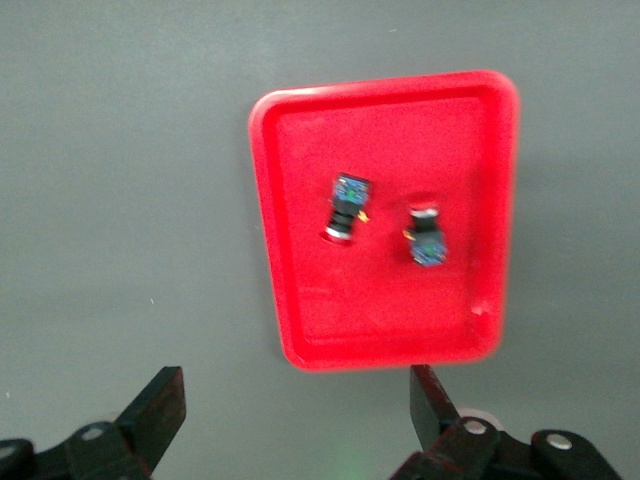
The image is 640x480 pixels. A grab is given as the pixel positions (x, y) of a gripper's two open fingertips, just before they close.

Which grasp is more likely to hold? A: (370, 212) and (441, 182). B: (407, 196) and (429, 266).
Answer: B

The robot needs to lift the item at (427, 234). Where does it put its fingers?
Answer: [[396, 237], [446, 225]]

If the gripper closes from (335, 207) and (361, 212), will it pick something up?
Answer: No

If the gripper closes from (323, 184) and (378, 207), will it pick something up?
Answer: Yes

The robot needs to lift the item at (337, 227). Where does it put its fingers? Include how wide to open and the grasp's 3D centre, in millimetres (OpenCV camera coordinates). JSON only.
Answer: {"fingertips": [[320, 205], [374, 219]], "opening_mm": 63, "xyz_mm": [28, -36, 436]}

